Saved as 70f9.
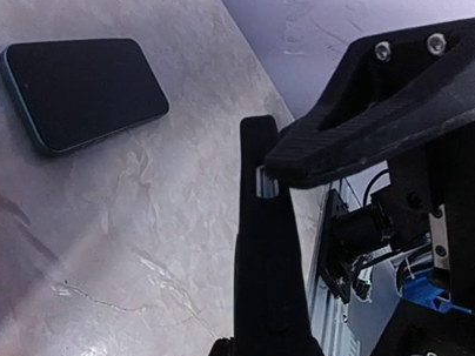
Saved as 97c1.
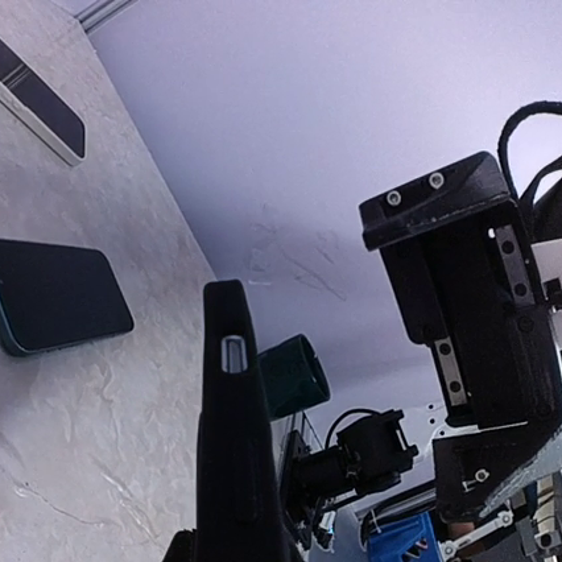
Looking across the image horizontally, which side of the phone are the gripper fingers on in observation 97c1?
right

